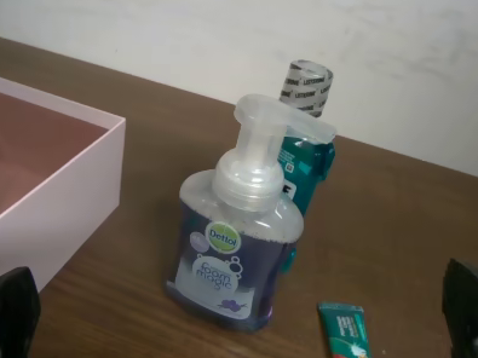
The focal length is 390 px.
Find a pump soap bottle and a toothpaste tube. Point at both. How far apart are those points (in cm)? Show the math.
Pump soap bottle: at (243, 223), depth ≈ 23.6 cm
Toothpaste tube: at (340, 316), depth ≈ 29.8 cm
Offset across the image ≈ 11.4 cm
Depth offset = 29.8 - 23.6 = 6.2 cm
Distance = √(offset across the image² + depth offset²) = √(11.4² + 6.2²) = 13.0 cm
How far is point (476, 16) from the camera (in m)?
0.517
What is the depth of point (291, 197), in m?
0.291
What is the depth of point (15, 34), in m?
0.690
